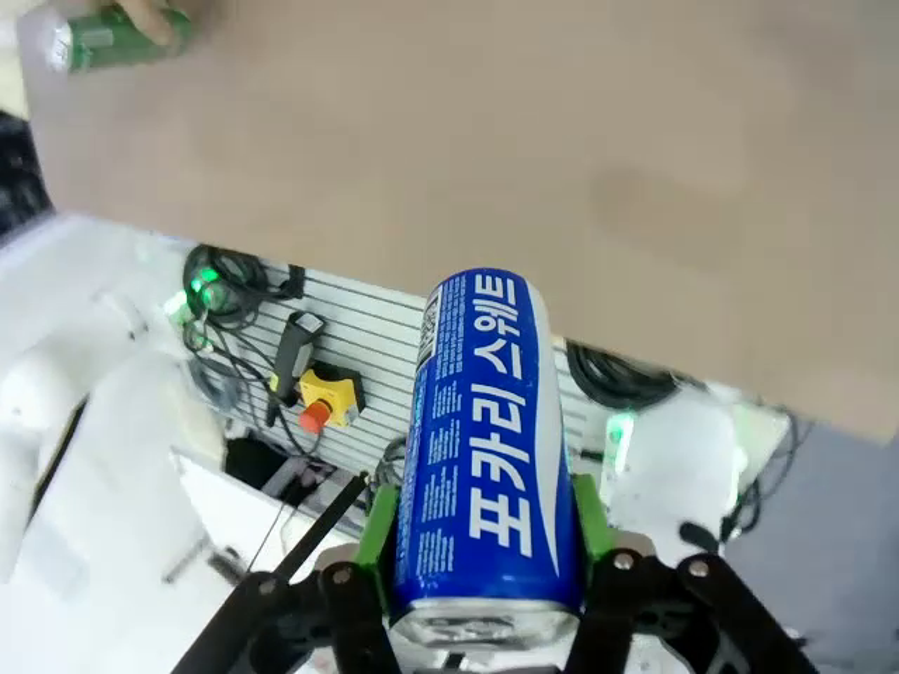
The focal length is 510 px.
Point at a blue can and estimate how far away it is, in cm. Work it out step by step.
Pixel: (489, 435)
Endpoints: (405, 459), (566, 459)
Size in pixels = 566 − 405 = 161 px
Real size ≈ 3.9 cm
Distance = focal length × real size ÷ size in pixels = 510 × 3.9 ÷ 161 = 12.4 cm
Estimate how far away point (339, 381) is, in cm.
72.1
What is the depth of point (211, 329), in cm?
72.8
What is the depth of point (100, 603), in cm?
166.5
